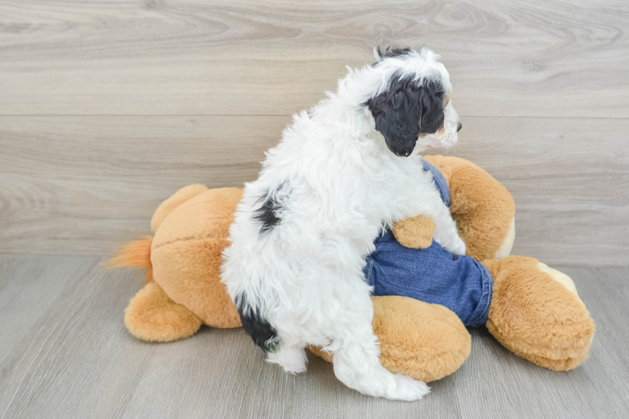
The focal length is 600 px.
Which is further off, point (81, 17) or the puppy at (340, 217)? point (81, 17)
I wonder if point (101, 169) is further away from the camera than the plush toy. yes
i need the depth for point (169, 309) approximately 78.5 centimeters
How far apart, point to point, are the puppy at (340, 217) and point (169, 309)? approximately 30.0 centimeters
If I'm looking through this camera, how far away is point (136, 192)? approximately 92.9 centimeters
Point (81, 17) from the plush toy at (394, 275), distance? approximately 55.3 centimeters
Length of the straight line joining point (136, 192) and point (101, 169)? approximately 6.3 centimeters
